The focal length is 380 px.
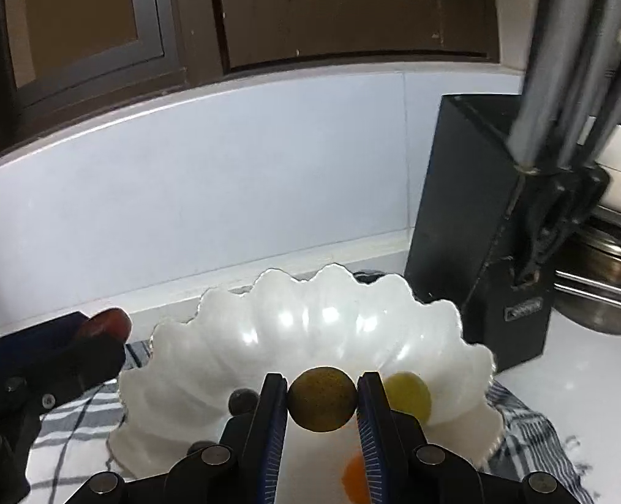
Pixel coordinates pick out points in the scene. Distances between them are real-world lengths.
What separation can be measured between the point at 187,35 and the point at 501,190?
0.35 m

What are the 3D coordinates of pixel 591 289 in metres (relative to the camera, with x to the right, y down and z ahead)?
(0.269, 0.031, 0.288)

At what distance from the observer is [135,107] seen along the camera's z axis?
13.24 inches

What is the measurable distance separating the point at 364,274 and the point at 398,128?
16.1cm

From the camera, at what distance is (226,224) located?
15.31 inches

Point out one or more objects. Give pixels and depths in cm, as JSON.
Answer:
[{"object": "black knife block", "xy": [474, 241], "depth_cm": 26.1}, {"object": "worktop", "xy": [591, 381], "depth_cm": 27.0}, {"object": "white scalloped bowl", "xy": [316, 314], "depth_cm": 36.0}, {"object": "round olive-brown fruit", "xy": [322, 398], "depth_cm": 10.9}]

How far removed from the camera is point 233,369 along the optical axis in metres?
0.34

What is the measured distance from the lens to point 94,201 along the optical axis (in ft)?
1.11

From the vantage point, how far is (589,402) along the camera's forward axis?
0.25 meters

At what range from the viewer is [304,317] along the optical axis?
0.36m

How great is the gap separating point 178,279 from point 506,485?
1.287 ft

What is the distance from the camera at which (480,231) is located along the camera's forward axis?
25.2 centimetres

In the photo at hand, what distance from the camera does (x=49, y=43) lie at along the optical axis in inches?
14.29

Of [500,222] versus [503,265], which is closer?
[500,222]

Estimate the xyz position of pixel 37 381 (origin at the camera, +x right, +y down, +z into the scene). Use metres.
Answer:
(-0.086, 0.038, 0.090)

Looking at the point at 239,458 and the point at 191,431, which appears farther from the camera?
the point at 191,431

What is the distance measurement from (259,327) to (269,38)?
1.005 ft

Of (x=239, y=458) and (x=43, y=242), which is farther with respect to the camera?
(x=43, y=242)
